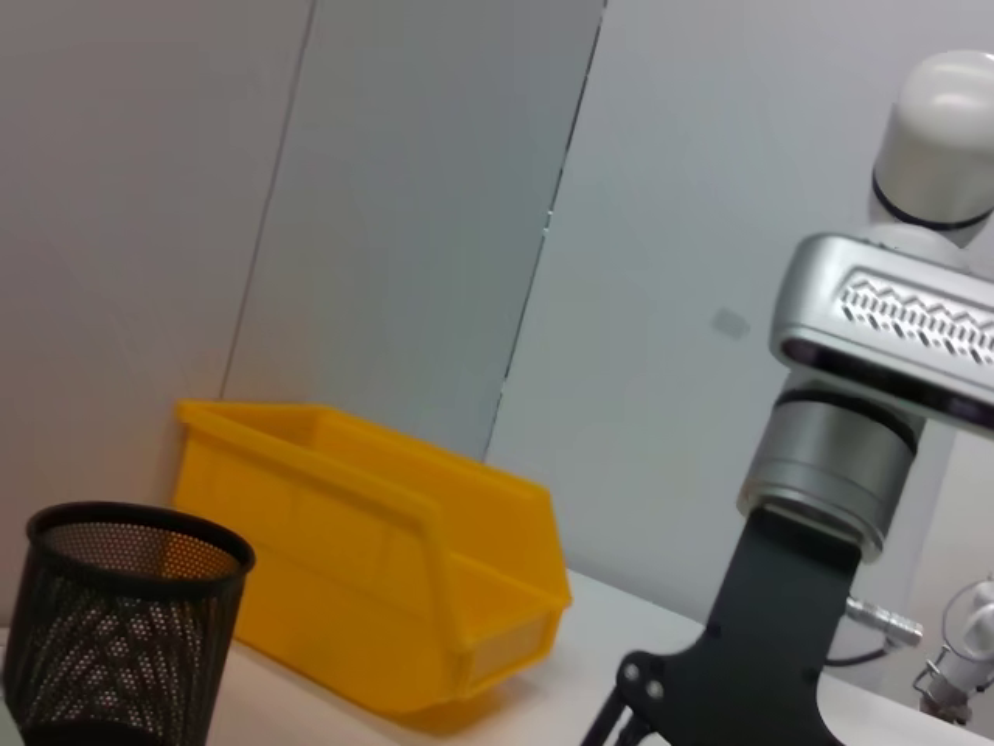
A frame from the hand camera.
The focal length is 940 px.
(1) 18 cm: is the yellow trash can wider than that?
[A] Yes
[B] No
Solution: A
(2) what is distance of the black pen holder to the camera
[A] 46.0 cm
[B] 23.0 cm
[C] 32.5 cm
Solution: C
